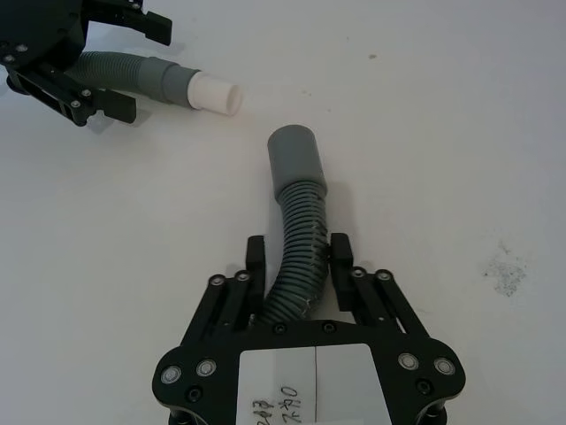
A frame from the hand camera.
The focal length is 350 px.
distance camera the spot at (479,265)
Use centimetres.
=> 16.6
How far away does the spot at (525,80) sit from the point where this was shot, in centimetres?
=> 21.6
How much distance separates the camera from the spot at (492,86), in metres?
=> 0.216
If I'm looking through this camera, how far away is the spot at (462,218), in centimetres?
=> 17.8
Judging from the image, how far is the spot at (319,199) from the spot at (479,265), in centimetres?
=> 8.3
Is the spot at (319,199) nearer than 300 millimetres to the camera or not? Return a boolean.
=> True
